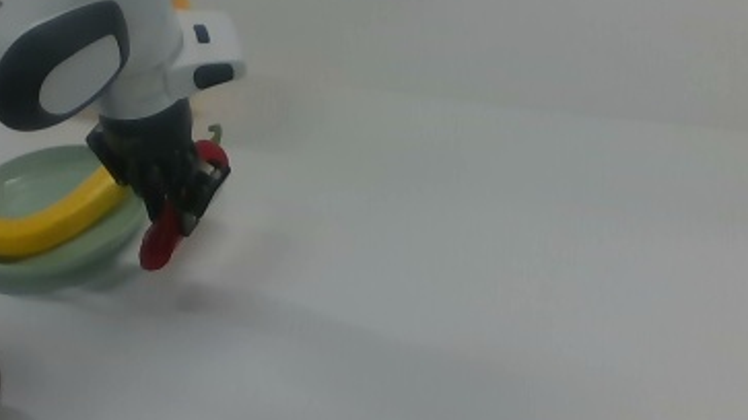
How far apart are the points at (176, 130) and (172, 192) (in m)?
0.076
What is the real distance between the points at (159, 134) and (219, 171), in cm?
6.9
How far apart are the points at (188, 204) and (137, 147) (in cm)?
10.0
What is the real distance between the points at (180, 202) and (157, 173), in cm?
4.3
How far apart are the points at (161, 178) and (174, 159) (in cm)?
2.5
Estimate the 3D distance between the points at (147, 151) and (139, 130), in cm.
2.5
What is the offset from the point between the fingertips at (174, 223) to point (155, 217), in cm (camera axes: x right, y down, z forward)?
-1.6, -0.6, -0.3
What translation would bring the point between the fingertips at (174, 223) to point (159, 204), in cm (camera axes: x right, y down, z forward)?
-1.3, -1.7, -0.4
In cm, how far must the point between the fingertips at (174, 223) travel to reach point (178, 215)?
3.9
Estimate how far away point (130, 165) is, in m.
1.052
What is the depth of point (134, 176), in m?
1.067
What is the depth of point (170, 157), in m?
1.024
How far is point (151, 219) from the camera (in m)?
1.120
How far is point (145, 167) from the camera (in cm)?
105.9
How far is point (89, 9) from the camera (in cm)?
85.3
